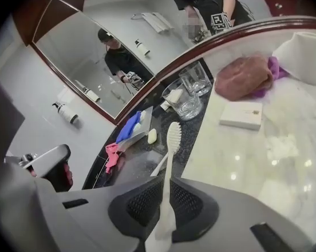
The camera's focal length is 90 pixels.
How much distance separates the camera from the spot at pixel x=154, y=154 (mm)?
244
The spot at pixel x=155, y=59 and the spot at pixel x=142, y=154: which is further from the camera?
spot at pixel x=155, y=59
Would you say the spot at pixel x=121, y=128 is behind the spot at pixel x=184, y=149, depth-wise, from the camera's view?
Yes
How far are the spot at pixel x=155, y=59 and the spot at pixel x=142, y=154 from each other (mm)?
901
